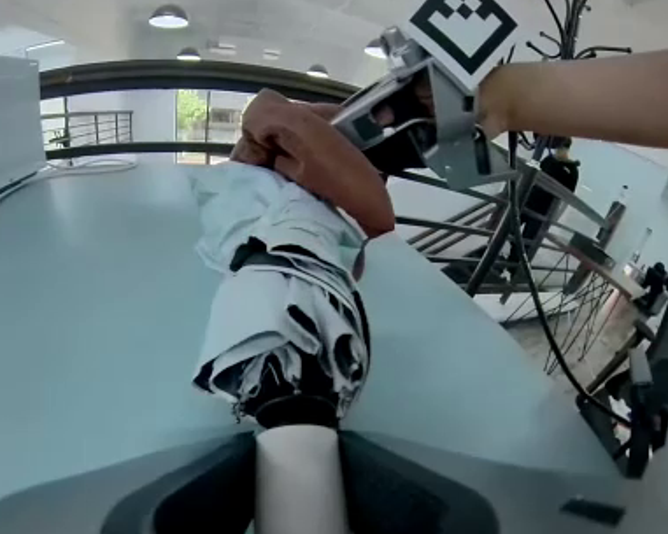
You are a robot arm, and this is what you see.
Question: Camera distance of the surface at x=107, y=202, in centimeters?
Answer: 29.9 cm.

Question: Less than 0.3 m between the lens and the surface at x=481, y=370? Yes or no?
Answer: Yes.

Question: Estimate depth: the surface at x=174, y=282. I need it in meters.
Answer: 0.182 m.

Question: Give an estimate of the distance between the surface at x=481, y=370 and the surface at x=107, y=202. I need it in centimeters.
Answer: 47.9 cm.

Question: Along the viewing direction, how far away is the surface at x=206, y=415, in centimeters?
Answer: 10.1 cm.

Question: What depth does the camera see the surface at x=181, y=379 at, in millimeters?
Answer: 114 mm.

